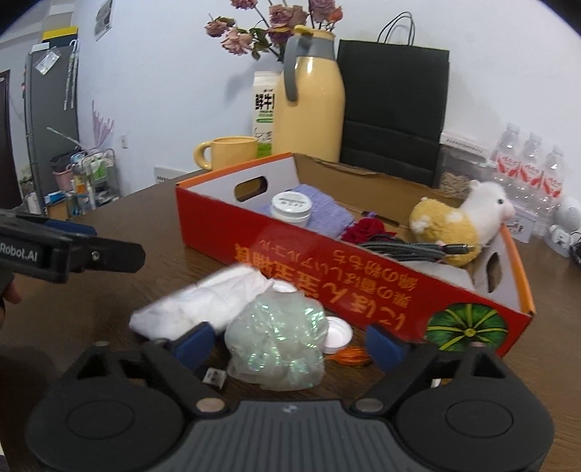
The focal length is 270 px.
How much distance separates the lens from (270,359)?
124 millimetres

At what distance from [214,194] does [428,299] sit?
0.246 m

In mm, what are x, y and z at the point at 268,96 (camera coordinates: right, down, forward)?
(-52, -384, 539)

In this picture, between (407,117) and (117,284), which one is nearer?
(117,284)

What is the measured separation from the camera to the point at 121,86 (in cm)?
108.4

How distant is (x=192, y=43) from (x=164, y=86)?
0.862ft

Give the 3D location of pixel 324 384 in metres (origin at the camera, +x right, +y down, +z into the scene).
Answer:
(0.022, 0.080, 0.163)

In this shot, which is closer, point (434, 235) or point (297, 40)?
point (434, 235)

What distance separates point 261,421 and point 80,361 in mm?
63

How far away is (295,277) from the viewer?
0.214 meters

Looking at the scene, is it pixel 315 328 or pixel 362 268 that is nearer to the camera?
pixel 315 328

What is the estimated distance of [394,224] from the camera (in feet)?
1.227

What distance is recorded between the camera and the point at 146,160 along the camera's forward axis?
1220 millimetres

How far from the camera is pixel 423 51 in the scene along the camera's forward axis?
35.8 centimetres

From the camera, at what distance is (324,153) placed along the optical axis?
1.570ft

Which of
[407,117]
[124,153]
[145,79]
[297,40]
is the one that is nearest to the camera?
[297,40]

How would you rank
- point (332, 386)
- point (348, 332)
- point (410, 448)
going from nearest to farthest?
point (410, 448) → point (332, 386) → point (348, 332)

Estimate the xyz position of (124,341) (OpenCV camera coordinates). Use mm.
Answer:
(-130, 62, 174)

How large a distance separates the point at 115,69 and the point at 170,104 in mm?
728

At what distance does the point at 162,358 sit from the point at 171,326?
9.1cm

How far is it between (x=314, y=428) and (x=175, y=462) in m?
0.029

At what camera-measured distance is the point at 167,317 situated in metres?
0.160

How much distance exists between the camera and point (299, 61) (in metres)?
0.390
